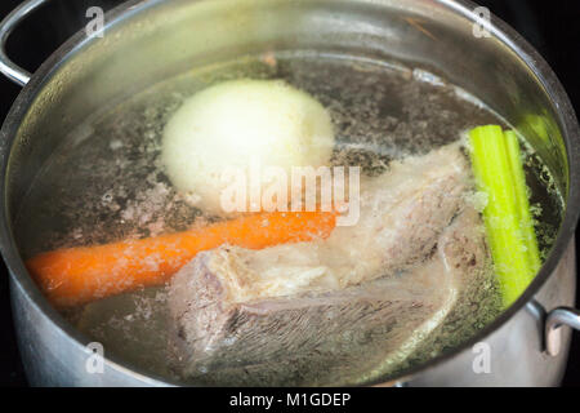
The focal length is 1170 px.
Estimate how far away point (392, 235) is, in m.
0.51
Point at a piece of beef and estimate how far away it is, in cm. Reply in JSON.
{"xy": [334, 287], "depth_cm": 48.2}
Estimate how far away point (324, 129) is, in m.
0.57
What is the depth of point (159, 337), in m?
0.48
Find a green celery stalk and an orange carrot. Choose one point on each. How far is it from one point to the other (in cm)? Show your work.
Green celery stalk: pixel (505, 208), depth ~ 52.0 cm
Orange carrot: pixel (163, 256), depth ~ 51.1 cm
Difference in the image plane ~ 15.2 cm
Depth difference = 52.0 - 51.1 = 0.9 cm
Distance = sqrt(difference in the image plane**2 + depth difference**2) = sqrt(15.2**2 + 0.9**2) = 15.2 cm
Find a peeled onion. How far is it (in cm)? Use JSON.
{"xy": [242, 136], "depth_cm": 55.7}
